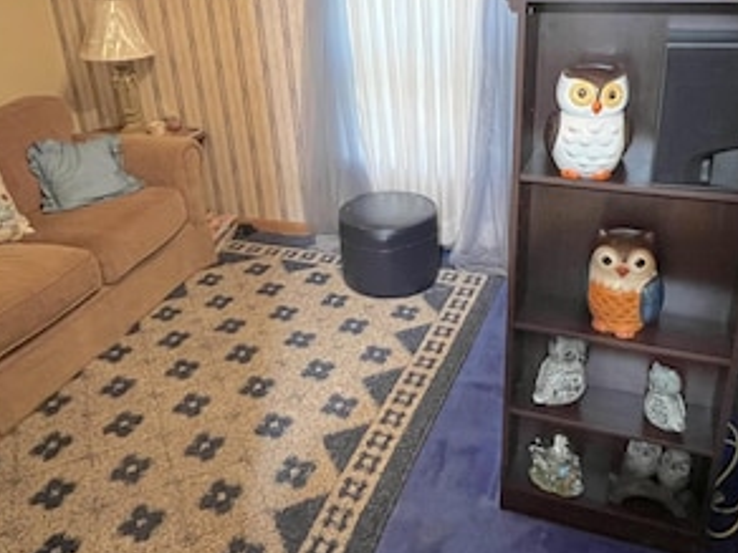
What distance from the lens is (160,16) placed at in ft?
10.3

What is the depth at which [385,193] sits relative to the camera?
302 centimetres

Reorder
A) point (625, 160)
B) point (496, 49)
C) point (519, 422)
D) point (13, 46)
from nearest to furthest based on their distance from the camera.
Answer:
point (625, 160) < point (519, 422) < point (496, 49) < point (13, 46)

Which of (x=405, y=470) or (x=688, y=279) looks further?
(x=405, y=470)

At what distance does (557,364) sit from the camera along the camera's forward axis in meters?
1.72

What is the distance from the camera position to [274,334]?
264 centimetres

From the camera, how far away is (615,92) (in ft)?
4.40

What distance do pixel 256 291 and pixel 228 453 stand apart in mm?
986

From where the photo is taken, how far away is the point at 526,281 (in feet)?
5.79

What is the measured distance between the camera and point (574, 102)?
4.45 ft

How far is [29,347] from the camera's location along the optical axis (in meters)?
2.26

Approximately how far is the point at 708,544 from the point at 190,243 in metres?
2.30

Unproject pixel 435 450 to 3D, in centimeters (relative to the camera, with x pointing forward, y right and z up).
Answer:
(207, 21, -52)

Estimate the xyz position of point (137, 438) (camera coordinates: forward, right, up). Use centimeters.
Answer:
(217, -73, -50)

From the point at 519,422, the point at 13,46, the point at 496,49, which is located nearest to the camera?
the point at 519,422

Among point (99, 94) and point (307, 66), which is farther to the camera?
point (99, 94)

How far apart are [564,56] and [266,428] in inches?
57.3

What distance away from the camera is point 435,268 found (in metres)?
2.88

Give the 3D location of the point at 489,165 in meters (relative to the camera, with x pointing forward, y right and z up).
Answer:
(2.82, 0.53, 0.50)

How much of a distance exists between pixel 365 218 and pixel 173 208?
0.84 metres

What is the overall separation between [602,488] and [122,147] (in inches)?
95.4

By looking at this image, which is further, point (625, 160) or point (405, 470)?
point (405, 470)

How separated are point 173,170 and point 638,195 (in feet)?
6.89
